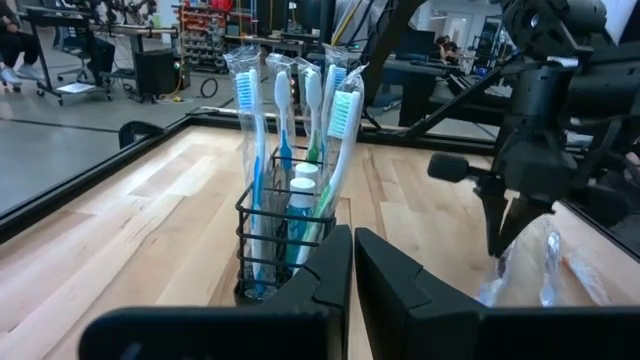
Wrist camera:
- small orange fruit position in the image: small orange fruit not visible
- caddy pixel: (283, 235)
